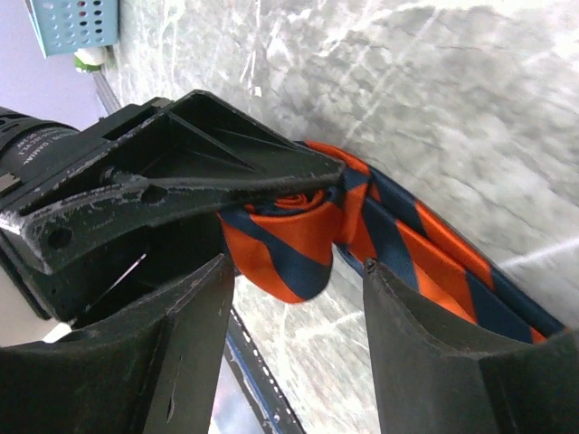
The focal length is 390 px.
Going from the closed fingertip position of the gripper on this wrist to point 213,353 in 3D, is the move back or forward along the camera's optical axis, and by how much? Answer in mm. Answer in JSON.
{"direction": "back", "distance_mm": 26}

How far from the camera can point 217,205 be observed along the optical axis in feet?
0.514

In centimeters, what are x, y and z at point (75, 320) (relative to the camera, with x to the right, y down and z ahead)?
(-8.8, 4.3, 16.6)

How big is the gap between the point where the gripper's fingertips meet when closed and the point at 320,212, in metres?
0.026

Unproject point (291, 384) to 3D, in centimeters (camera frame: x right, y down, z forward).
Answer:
(0.2, 14.5, 34.0)

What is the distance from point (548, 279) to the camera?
0.373 ft

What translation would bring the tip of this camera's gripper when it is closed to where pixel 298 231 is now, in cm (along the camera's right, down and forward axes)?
(0.1, -1.2, 1.2)

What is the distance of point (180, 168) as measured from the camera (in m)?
0.166

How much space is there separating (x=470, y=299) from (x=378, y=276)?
1.69 inches

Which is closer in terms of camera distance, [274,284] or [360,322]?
[274,284]

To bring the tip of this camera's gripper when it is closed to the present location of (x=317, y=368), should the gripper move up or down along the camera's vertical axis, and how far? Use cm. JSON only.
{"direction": "down", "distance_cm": 9.1}

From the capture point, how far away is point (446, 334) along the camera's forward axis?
0.241ft

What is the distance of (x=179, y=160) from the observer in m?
0.170

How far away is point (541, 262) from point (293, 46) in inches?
5.65

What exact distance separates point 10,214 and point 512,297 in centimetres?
16.0

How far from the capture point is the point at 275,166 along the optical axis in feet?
0.551

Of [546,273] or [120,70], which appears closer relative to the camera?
[546,273]

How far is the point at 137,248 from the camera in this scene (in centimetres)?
18.6

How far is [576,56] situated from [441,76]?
0.041 m

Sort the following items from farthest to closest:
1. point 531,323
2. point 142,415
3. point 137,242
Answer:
1. point 137,242
2. point 531,323
3. point 142,415

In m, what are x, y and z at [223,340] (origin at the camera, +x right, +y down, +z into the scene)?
(-0.022, 0.042, 0.134)

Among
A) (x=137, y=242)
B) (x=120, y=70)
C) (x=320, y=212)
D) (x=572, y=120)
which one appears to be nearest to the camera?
(x=572, y=120)

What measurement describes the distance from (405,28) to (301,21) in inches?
2.49

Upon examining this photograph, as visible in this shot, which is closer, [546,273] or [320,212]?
[546,273]

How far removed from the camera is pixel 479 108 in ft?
0.384

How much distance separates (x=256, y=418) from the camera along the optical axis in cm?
46.3

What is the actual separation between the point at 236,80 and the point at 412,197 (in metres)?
0.153
